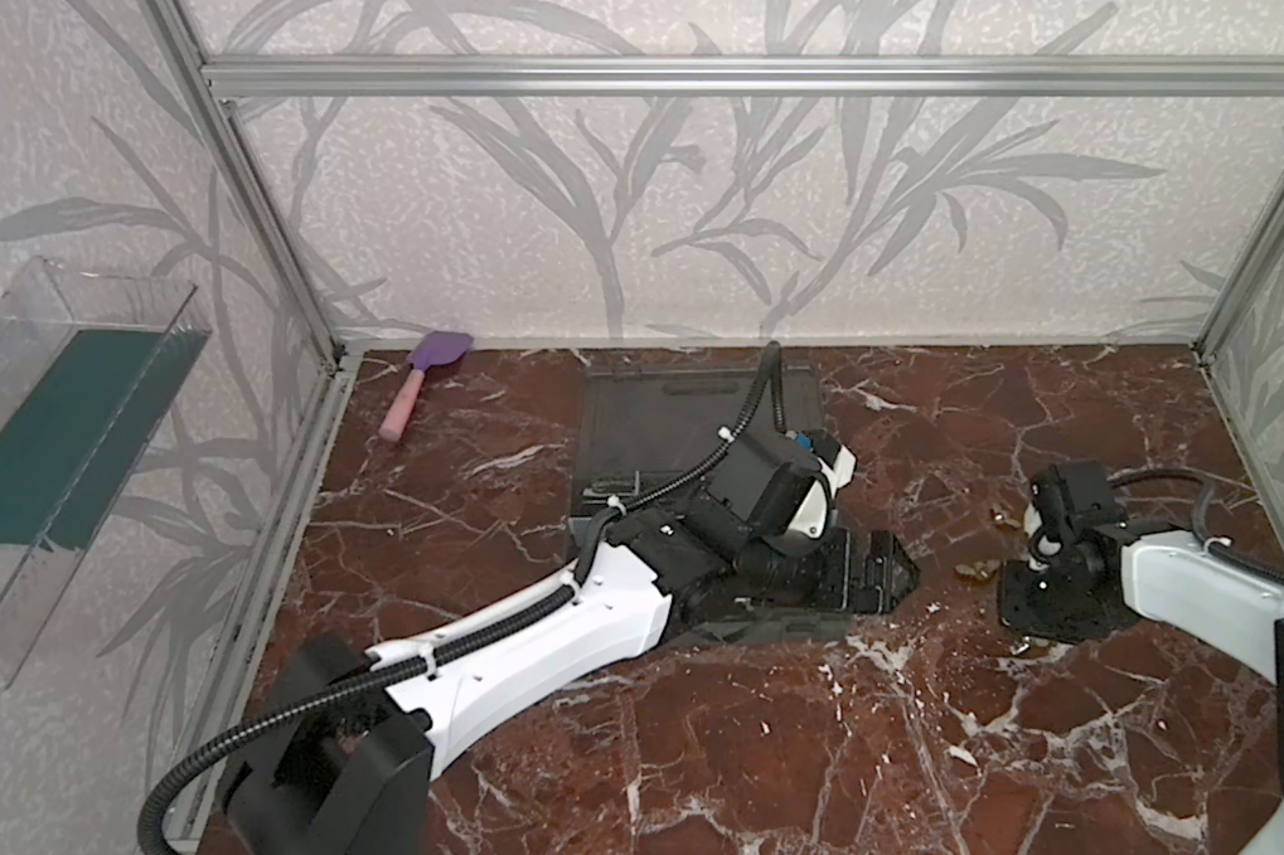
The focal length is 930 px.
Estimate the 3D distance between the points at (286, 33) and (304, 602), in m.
0.59
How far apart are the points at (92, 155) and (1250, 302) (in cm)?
128.9
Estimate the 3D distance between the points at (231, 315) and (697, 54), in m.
0.61
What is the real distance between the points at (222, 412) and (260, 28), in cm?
41.4
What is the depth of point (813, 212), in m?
1.13
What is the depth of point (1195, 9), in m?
0.94
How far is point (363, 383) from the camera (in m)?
1.21
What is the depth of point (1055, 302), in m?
1.25
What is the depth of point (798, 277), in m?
1.21
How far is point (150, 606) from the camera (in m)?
0.92
